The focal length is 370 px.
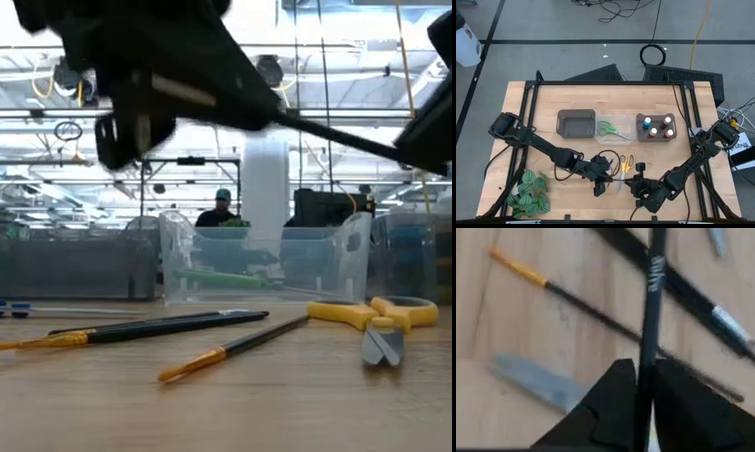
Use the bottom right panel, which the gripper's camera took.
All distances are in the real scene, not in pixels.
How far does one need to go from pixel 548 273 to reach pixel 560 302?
0.063ft

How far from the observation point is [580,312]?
0.201m

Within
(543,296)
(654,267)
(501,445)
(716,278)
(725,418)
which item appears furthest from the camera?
(716,278)

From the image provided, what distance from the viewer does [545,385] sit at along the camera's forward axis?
0.174 metres

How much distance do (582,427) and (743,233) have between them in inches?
10.30

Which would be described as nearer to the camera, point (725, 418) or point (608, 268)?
point (725, 418)

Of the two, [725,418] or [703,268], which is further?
[703,268]

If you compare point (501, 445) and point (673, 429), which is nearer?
point (673, 429)

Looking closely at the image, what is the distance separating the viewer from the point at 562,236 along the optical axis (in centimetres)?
22.0

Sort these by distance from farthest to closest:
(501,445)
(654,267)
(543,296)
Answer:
1. (543,296)
2. (501,445)
3. (654,267)

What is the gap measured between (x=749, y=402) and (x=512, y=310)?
0.142 m

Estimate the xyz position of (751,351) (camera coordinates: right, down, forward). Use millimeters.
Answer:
(90, 7, 226)

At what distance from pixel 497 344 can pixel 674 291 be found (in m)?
0.111

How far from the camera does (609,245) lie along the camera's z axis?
0.229m

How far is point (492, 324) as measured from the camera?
0.181 metres

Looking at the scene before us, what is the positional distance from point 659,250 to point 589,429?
0.214 feet

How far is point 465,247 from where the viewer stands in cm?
19.5

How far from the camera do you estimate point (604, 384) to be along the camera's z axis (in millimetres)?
85

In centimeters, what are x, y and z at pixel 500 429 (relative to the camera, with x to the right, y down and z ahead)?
(-4.5, 3.9, 16.2)

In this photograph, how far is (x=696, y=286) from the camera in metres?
0.238

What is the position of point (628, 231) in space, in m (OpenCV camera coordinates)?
(0.015, -0.072, 0.236)

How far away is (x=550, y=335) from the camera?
0.189 metres

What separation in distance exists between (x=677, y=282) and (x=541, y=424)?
0.120 meters
